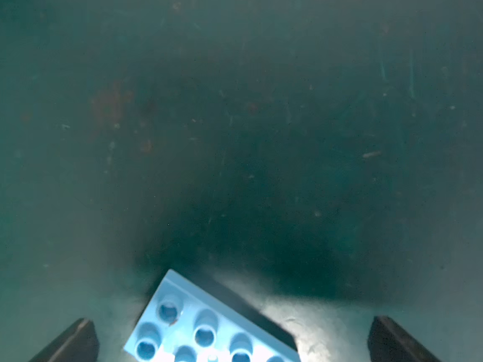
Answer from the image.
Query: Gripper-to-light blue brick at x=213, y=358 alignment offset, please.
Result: The offset is 0.005 m to the left and 0.015 m down.
